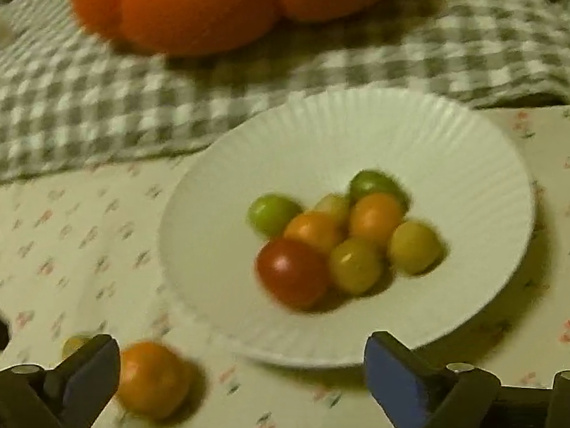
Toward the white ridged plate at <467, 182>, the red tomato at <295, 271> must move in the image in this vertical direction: up.
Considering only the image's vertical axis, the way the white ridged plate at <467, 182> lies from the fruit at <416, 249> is up.
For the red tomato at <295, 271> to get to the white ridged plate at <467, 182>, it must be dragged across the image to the right.
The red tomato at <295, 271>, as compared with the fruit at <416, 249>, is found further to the left in the image.
